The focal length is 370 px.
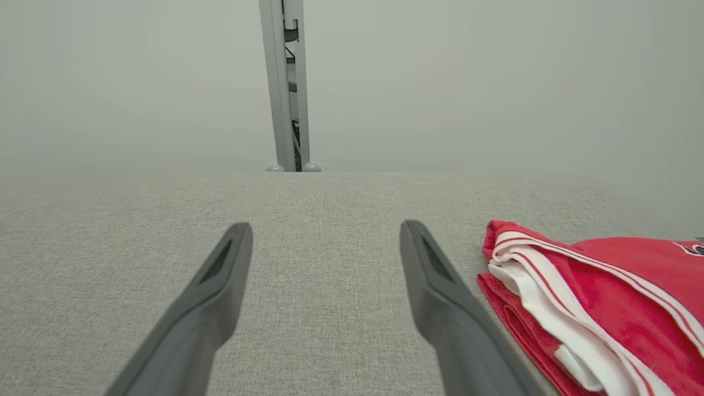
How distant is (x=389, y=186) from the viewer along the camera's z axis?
1.306 feet

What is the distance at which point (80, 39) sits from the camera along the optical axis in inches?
23.15

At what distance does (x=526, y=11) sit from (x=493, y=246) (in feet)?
1.58

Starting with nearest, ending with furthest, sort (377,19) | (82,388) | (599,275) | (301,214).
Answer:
(82,388), (599,275), (301,214), (377,19)

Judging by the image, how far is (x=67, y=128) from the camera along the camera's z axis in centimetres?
66.0

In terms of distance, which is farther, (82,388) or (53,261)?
(53,261)

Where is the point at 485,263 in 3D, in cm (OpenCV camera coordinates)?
(10.0, 4.9, 28.8)

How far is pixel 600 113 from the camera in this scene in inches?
26.33

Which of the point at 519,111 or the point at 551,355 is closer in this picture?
the point at 551,355

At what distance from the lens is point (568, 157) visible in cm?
71.3

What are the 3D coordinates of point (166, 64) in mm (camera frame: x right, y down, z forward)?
(-326, -235, 619)

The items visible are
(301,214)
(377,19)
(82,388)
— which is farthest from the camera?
(377,19)

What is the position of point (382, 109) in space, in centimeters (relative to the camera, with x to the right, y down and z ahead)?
(5.4, -16.2, 68.1)

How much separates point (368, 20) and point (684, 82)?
1.749ft

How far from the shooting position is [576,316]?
0.707 feet

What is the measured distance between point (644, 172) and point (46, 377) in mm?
904

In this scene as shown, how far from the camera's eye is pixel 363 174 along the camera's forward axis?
426 millimetres

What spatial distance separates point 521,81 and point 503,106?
0.05 meters

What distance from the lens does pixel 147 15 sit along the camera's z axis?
1.898 feet

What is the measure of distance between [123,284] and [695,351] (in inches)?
13.40

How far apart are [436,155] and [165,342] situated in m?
0.69

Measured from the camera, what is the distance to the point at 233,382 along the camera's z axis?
19.2 centimetres
